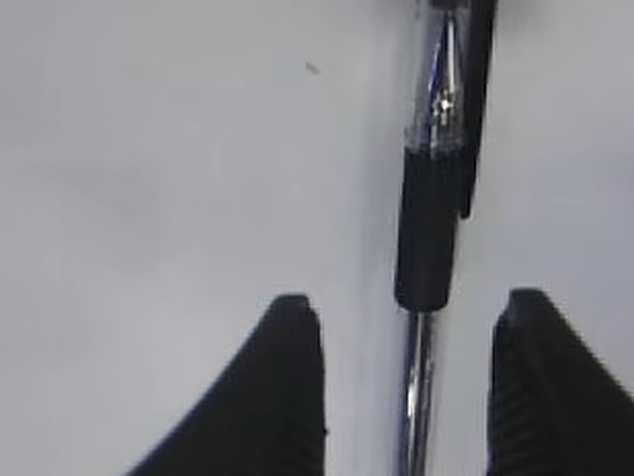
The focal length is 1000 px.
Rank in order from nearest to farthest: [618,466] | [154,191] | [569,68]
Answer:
[618,466] < [569,68] < [154,191]

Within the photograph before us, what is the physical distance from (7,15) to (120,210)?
0.040 m

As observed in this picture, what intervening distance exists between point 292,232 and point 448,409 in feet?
0.159

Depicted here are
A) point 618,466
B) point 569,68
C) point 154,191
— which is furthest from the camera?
point 154,191

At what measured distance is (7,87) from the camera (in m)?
0.183

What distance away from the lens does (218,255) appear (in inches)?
7.65

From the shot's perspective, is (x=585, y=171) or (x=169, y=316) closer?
(x=585, y=171)

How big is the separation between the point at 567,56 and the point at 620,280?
1.78 inches

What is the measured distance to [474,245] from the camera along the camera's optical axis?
18.6cm

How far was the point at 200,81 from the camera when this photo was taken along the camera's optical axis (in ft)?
0.584

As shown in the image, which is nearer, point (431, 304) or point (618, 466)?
point (618, 466)

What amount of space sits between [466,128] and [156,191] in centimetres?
5.9

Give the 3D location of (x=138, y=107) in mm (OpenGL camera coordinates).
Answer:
(-32, 23, -182)

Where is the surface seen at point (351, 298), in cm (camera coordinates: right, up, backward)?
(0.7, -1.1, -19.5)

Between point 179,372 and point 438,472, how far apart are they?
0.056m

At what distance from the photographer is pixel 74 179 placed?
0.625ft

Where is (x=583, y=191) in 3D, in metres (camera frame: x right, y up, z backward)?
(0.048, 0.008, -0.178)

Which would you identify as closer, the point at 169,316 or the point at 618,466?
the point at 618,466

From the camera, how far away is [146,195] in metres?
0.190

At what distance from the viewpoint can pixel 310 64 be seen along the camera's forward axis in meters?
0.174

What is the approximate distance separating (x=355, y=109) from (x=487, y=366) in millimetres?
58

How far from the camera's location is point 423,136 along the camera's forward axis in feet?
0.558

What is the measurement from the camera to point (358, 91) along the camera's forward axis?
0.175m
